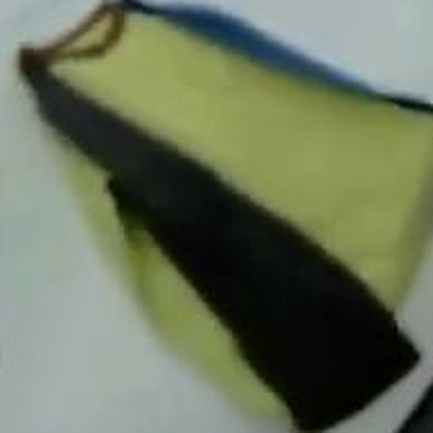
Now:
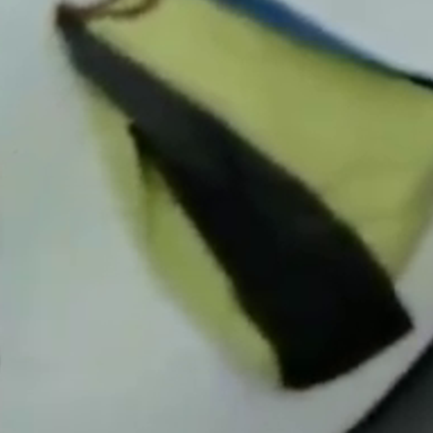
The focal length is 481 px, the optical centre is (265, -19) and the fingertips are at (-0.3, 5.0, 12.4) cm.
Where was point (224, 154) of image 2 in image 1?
[208, 202]
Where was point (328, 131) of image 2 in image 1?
[312, 164]
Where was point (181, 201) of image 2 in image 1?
[170, 256]
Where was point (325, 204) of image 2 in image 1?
[316, 243]
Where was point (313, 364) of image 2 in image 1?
[323, 407]
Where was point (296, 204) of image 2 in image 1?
[287, 247]
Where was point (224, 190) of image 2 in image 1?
[214, 244]
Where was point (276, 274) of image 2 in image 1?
[276, 324]
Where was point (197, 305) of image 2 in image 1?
[201, 361]
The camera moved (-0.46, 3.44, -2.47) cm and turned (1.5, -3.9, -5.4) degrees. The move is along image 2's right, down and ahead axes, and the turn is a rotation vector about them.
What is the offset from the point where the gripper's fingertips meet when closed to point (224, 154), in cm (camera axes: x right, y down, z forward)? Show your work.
Match in image 1: (208, 202)
Lens distortion: too large to triangulate
Depth ≈ 33.8 cm
Right of the camera ≈ -3.1 cm
Down from the camera ≈ 12.8 cm
From the fingertips = (right, down, depth) − fingertips = (-3.1, 12.8, 33.8) − (-0.3, 5.0, 12.4) = (-2.8, 7.8, 21.4) cm
Between the fingers? no
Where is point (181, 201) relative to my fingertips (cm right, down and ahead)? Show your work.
Match in image 1: (170, 256)
Lens distortion: too large to triangulate
Depth ≈ 30.9 cm
Right of the camera ≈ -5.9 cm
Down from the camera ≈ 15.5 cm
From the fingertips = (right, down, depth) − fingertips = (-5.9, 15.5, 30.9) − (-0.3, 5.0, 12.4) = (-5.6, 10.5, 18.5) cm
Between the fingers? no
